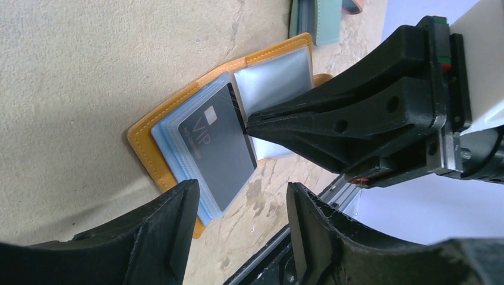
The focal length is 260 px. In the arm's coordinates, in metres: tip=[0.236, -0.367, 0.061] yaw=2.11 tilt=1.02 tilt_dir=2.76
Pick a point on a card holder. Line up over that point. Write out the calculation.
Card holder: at (141, 138)
Spot straight below the gripper: (196, 169)
Error right in the picture ≈ -0.032 m
Error up in the picture ≈ 0.028 m
Picture right, in the arm's axes = (cos(yaw), sin(yaw)) = (cos(2.11), sin(2.11)) = (-0.513, 0.858)
Picture up, in the arm's axes = (-sin(yaw), cos(yaw)) = (-0.858, -0.513)
Move = error right · picture right + error up · picture up = -0.032 · (-0.513, 0.858) + 0.028 · (-0.858, -0.513) = (-0.008, -0.042) m
Target = tip + move = (0.236, -0.367) + (-0.008, -0.042) = (0.228, -0.409) m
Distance to move = √((-0.008)² + (-0.042)²) = 0.043 m
Lined up before the move (within 0.02 m)? 0.043 ≥ 0.02, so no
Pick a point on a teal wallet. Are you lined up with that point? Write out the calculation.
Teal wallet: at (315, 14)
Spot straight below the gripper: (196, 169)
Error right in the picture ≈ 0.126 m
Error up in the picture ≈ 0.110 m
Picture right, in the arm's axes = (cos(yaw), sin(yaw)) = (cos(2.11), sin(2.11)) = (-0.513, 0.858)
Picture up, in the arm's axes = (-sin(yaw), cos(yaw)) = (-0.858, -0.513)
Move = error right · picture right + error up · picture up = 0.126 · (-0.513, 0.858) + 0.110 · (-0.858, -0.513) = (-0.159, 0.052) m
Target = tip + move = (0.236, -0.367) + (-0.159, 0.052) = (0.077, -0.315) m
Distance to move = √((-0.159)² + 0.052²) = 0.167 m
Lined up (within 0.02 m)? 0.167 ≥ 0.02, so no
